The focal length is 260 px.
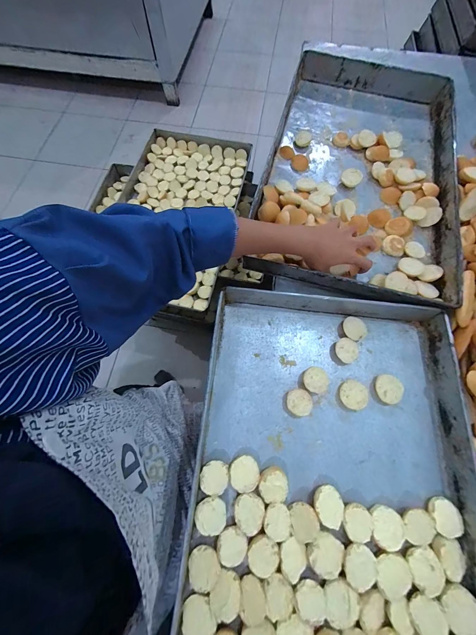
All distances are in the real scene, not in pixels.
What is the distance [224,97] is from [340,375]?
66.36 inches

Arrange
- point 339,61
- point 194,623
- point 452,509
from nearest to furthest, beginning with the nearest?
1. point 194,623
2. point 452,509
3. point 339,61

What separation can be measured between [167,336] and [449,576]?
93.1 centimetres

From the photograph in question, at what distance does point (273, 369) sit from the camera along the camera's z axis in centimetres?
44.2

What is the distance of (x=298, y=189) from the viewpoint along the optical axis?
0.523m

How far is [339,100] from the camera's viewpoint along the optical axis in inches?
24.21

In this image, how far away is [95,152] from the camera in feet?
4.471

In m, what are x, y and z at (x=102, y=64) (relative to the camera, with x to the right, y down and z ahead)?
(-0.772, -1.439, 1.298)

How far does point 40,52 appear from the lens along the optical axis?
51.36 inches

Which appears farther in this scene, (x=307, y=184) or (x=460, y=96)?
(x=460, y=96)

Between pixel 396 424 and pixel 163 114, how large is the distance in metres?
1.776

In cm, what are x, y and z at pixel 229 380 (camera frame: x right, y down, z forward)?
(-1.5, 9.8, 43.3)

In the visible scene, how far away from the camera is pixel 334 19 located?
5.242 ft

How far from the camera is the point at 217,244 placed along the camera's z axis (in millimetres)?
352

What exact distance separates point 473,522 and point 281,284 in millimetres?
406

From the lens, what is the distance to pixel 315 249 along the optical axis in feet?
1.280

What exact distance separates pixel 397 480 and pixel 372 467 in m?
0.035

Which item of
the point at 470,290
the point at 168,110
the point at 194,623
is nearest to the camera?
the point at 194,623

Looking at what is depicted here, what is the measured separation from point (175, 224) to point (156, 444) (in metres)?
0.313

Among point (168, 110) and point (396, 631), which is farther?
point (168, 110)

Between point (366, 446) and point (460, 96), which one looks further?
point (460, 96)

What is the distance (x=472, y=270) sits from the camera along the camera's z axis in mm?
434

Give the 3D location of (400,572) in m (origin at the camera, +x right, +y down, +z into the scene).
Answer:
(0.202, 0.313, 0.362)
